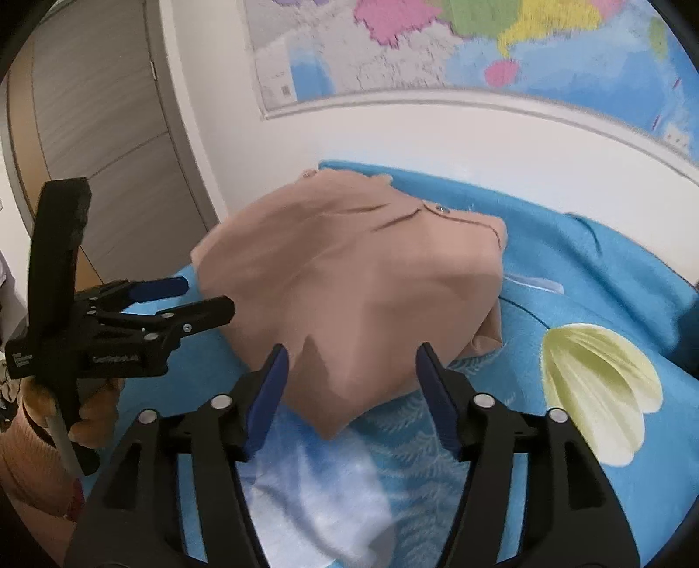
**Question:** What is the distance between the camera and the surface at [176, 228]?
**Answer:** 104.6 cm

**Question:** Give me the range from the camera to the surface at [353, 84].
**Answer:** 28.2 cm

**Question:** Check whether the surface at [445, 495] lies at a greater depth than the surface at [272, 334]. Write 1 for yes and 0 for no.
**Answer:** 0

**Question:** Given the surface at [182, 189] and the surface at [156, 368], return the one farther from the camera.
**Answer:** the surface at [182, 189]

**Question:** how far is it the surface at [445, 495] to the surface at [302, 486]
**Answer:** 8.0 cm

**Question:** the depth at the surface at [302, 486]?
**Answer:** 12.3 cm

